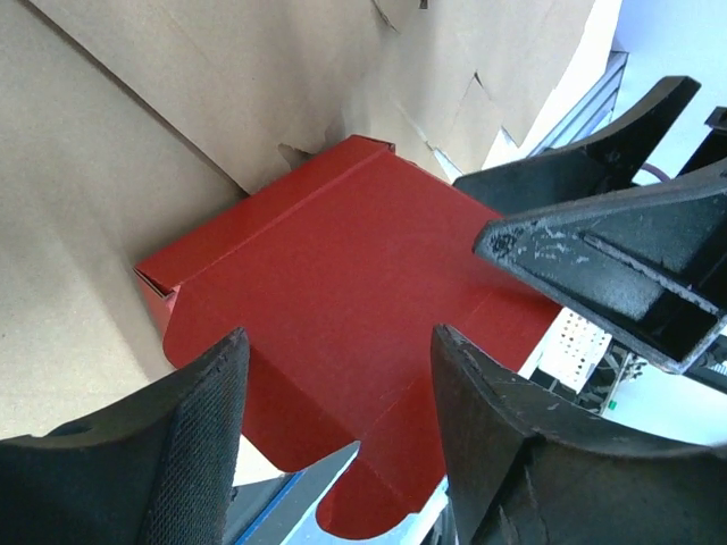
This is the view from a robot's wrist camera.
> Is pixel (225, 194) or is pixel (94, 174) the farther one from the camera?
pixel (225, 194)
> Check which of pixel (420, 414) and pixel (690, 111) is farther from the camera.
pixel (690, 111)
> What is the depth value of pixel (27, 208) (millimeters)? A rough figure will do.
143 millimeters
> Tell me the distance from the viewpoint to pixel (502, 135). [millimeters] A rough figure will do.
407 millimeters
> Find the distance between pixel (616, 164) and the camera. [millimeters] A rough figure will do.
241 millimeters
